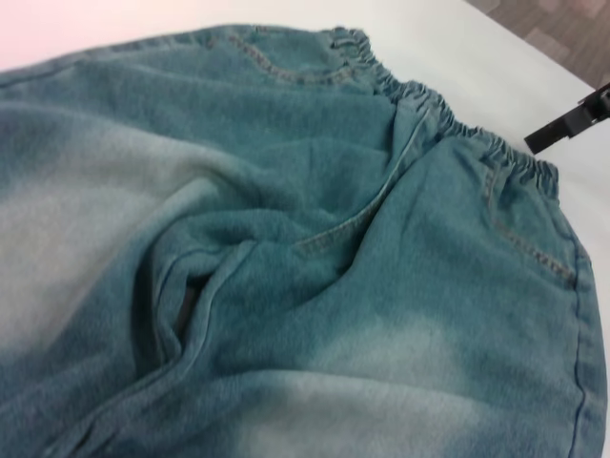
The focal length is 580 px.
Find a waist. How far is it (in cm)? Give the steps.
Pixel: (429, 109)
Opposite edges: (331, 39), (556, 197)
Apparent span = sqrt((556 - 331)^2 + (197 - 39)^2) = 275 px
Actual span: about 21.7 cm
Distance = focal length * actual span / apparent span = 580 * 21.7 / 275 = 45.8 cm
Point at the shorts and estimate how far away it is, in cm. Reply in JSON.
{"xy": [287, 239], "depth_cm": 31.2}
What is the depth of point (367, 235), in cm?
33.4
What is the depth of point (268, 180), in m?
0.331
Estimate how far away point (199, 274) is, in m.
0.262
